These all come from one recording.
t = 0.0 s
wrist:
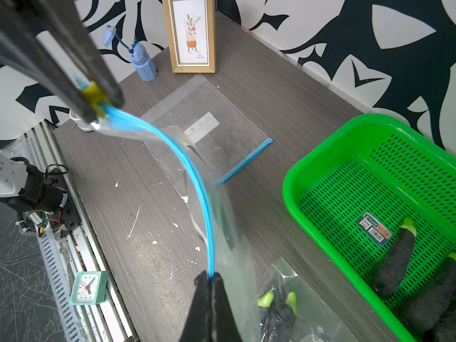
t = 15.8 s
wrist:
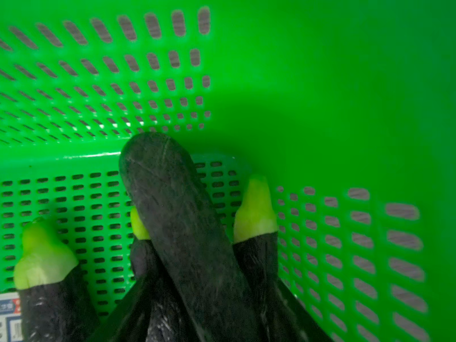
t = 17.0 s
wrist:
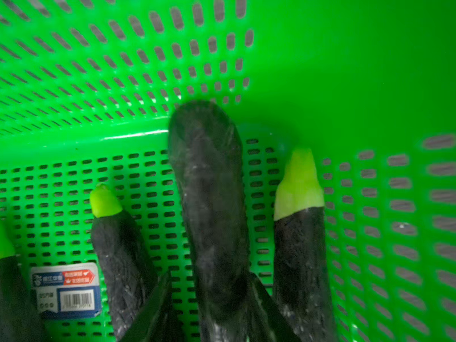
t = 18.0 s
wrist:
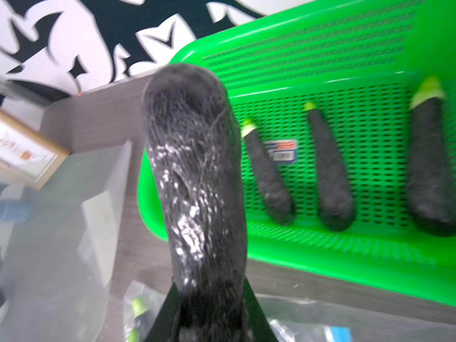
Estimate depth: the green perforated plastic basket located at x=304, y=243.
Around 7.8 in
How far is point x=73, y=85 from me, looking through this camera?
Around 20.9 in
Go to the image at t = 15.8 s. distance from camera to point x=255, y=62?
Around 2.6 in
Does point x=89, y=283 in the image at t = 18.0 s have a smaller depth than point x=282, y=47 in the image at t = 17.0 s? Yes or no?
No
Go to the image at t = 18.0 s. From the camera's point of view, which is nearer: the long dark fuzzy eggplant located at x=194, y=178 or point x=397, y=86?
The long dark fuzzy eggplant located at x=194, y=178
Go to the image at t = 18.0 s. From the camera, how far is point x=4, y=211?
Around 18.5 in
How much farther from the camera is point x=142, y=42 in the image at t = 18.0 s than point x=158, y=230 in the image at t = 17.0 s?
10.5 in
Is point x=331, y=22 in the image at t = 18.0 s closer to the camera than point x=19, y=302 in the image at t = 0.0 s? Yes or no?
Yes
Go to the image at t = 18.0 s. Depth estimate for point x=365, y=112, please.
Around 10.4 in
